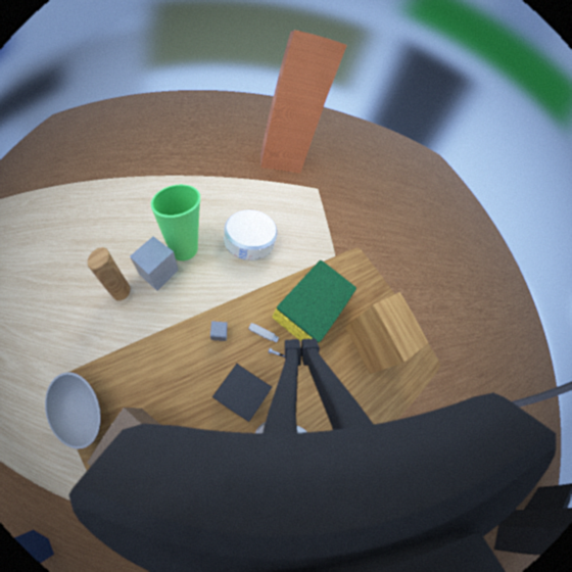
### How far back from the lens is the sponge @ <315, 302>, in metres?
0.306 metres.

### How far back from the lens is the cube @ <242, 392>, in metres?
0.220 metres.

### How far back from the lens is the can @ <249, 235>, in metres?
0.341 metres.

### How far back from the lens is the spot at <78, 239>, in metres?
0.298 metres.

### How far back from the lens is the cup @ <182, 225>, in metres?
0.260 metres.

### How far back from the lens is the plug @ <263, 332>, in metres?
0.302 metres.

